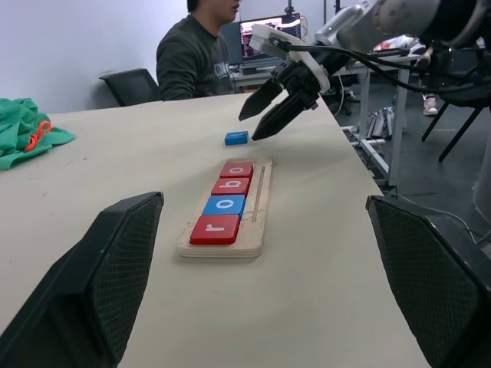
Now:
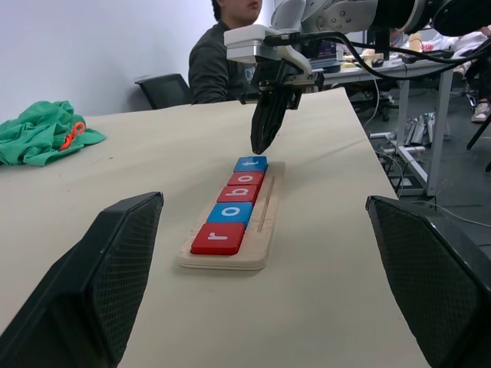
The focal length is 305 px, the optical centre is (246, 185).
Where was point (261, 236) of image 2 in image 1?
[256, 226]
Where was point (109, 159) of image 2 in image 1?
[82, 158]
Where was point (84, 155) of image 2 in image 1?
[53, 156]
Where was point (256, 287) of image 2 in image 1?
[256, 274]
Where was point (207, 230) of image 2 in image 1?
[204, 222]
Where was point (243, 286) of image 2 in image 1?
[243, 273]
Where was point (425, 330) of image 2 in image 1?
on the gripper
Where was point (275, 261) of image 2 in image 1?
[269, 248]
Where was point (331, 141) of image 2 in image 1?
[307, 135]
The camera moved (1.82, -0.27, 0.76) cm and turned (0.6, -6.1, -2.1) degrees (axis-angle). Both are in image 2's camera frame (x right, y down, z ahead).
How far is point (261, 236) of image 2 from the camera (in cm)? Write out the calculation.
Same point in image 1: (256, 226)
Lens distortion: small
Corrected for the turn = (256, 226) rotated by (-0.6, 6.1, 2.1) degrees = (287, 231)
Disparity in x = 287 - 261 = 26 px
Pixels from centre = 287 - 246 = 41 px
Depth = (focal length × move right - pixels from centre × move ahead) / disparity = (305 × 1.82 - 41 × 0.76) / 26 = (555.1 - 31.16) / 26 = 523.94 / 26 = 20.2 cm
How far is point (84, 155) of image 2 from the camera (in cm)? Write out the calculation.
Same point in image 1: (53, 156)
Lens distortion: small
Corrected for the turn = (53, 156) rotated by (-0.6, 6.1, 2.1) degrees = (97, 155)
Disparity in x = 97 - 84 = 13 px
Pixels from centre = 97 - 246 = -149 px
Depth = (focal length × move right - pixels from centre × move ahead) / disparity = (305 × 1.82 - (-149) × 0.76) / 13 = (555.1 - (-113.24)) / 13 = 668.34 / 13 = 51.4 cm
